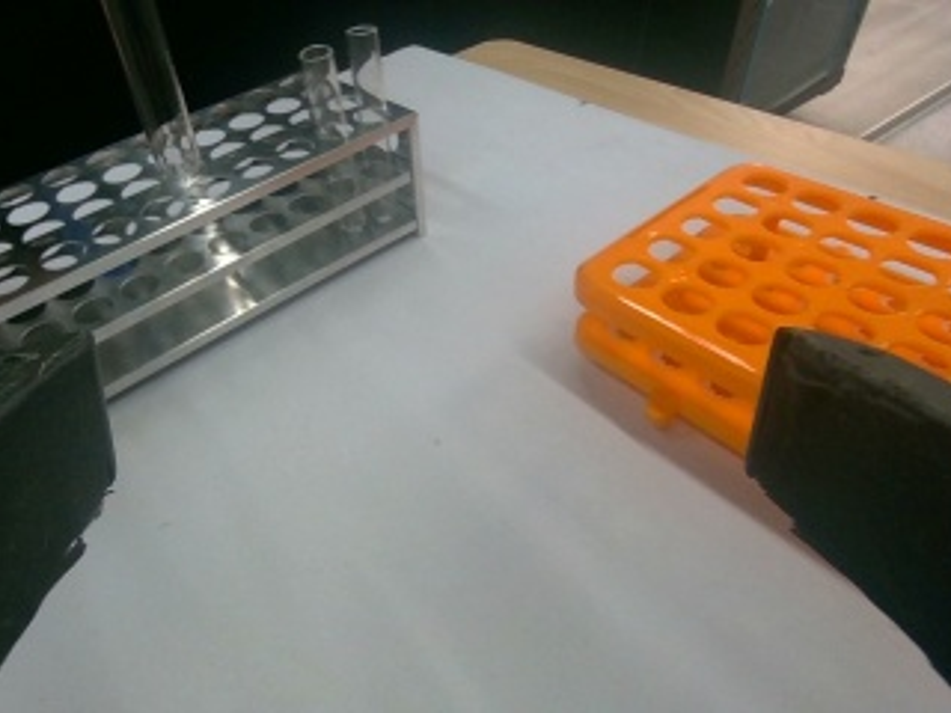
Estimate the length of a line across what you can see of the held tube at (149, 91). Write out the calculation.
Physical size: about 2.0 cm
Edge pixels: (132, 97), (177, 82)
Size in pixels = sqrt((177 - 132)^2 + (97 - 82)^2) = 47 px
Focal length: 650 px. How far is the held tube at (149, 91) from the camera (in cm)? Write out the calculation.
Depth = focal length * physical size / size in pixels = 650 * 2.0 / 47 = 27.7 cm
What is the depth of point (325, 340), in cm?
31.8
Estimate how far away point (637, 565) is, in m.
0.22
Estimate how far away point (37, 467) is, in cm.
7.0
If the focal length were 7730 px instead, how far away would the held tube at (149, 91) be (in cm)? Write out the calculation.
Depth = focal length * physical size / size in pixels = 7730 * 2.0 / 47 = 328.9 cm
